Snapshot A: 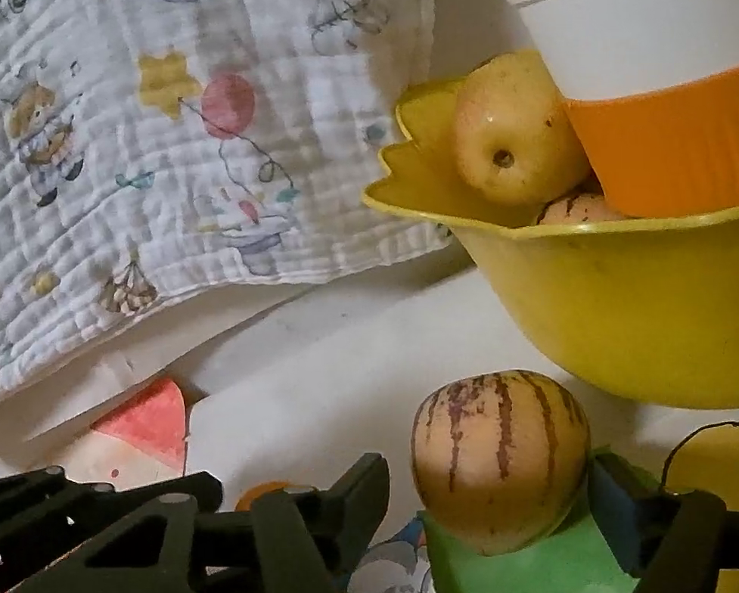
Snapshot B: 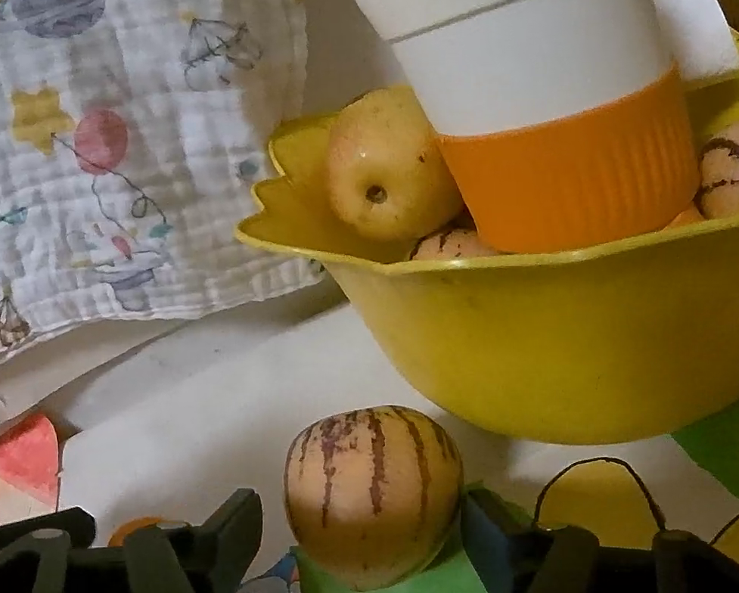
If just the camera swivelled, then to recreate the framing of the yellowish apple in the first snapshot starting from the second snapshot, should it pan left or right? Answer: left
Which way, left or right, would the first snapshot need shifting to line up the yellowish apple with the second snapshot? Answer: left
